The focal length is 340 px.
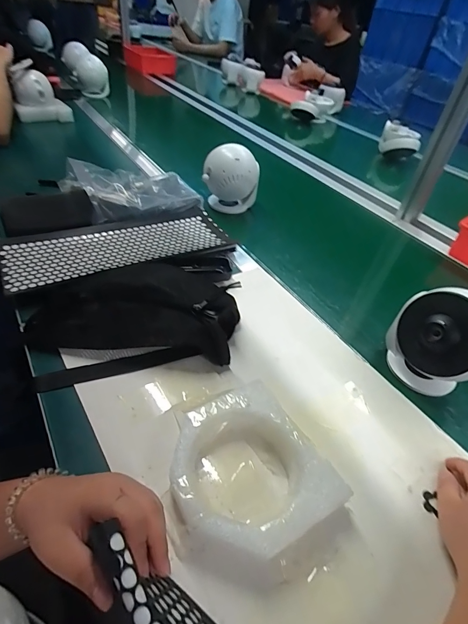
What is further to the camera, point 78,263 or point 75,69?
point 75,69

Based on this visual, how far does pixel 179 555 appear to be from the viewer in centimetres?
29.8

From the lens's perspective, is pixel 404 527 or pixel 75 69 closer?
pixel 404 527

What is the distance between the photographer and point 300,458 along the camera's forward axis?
0.336 m

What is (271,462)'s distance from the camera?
1.192 ft

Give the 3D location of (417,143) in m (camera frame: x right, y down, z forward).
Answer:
(0.568, -0.520, 1.057)

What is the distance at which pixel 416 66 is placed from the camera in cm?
200.5

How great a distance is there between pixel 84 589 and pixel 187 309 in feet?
0.961

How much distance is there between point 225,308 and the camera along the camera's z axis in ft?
1.527

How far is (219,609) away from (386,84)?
2731 millimetres

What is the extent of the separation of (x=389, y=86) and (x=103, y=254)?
239.5 centimetres

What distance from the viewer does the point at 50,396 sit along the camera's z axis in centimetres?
39.7

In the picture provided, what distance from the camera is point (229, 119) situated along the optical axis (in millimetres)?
1634

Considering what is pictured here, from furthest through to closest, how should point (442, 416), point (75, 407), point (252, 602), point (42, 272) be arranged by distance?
point (42, 272)
point (442, 416)
point (75, 407)
point (252, 602)

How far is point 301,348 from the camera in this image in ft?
1.623

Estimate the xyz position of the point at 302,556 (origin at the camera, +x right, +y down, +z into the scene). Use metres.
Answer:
(0.061, 0.219, 0.306)

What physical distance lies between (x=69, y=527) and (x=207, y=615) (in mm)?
130

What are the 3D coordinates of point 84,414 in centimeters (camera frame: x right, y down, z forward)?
(-17.1, 11.7, 39.0)

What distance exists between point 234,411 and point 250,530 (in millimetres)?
111

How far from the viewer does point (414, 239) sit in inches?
31.22

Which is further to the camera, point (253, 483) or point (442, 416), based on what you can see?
point (442, 416)

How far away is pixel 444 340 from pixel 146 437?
37.1 centimetres

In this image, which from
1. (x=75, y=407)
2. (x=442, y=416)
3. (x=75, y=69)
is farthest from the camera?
(x=75, y=69)
